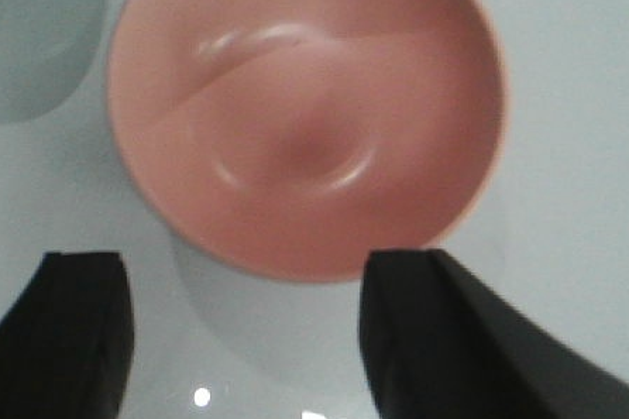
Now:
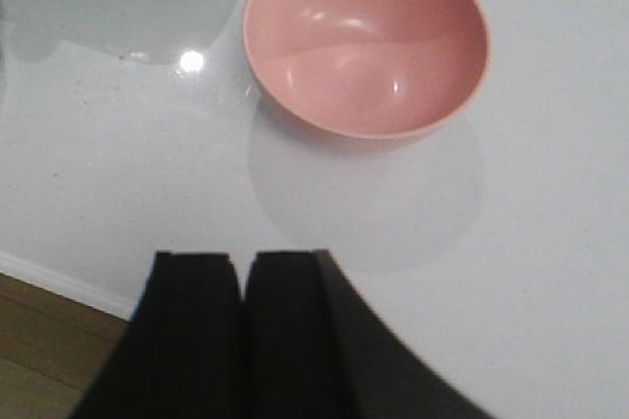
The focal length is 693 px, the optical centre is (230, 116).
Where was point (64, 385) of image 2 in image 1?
hidden
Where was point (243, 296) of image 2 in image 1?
on the gripper
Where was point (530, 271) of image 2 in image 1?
hidden
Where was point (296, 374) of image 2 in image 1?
on the gripper
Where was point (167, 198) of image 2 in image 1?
hidden
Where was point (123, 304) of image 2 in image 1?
out of view
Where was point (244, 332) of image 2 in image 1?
on the gripper
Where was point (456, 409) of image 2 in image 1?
on the gripper
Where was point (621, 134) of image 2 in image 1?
out of view
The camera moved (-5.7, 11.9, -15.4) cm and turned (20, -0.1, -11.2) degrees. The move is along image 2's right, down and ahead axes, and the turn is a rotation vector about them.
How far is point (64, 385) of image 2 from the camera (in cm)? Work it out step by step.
In image 1: hidden, so can't triangulate
Depth ≈ 107.9 cm
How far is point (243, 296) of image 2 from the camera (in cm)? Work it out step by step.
In image 1: it moves with the camera, so can't triangulate
Depth ≈ 10.4 cm
